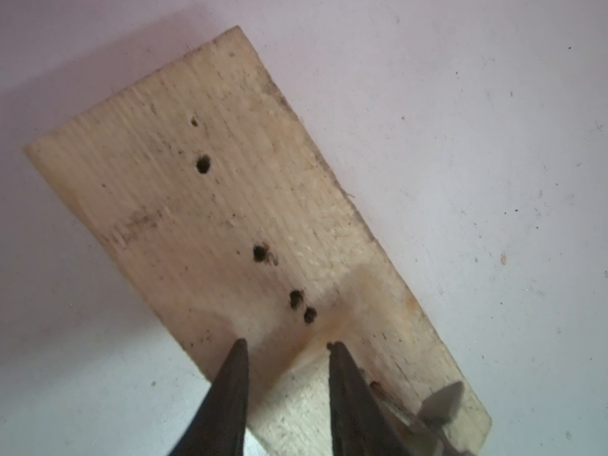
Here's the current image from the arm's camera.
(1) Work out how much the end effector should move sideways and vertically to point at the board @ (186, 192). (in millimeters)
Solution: Left: 35 mm; up: 45 mm.
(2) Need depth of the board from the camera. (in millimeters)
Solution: 98 mm.
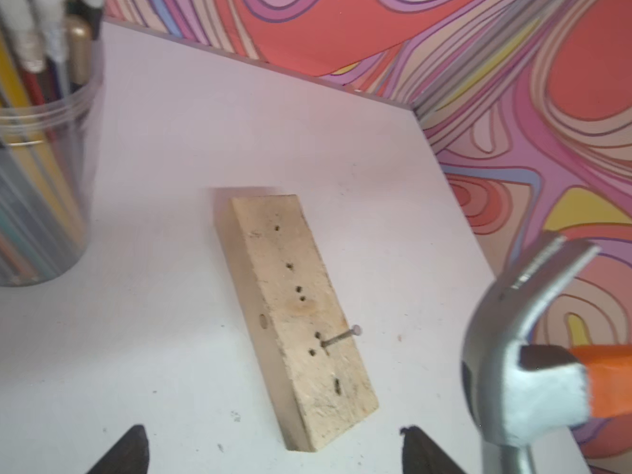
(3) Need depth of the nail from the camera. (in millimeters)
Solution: 283 mm.
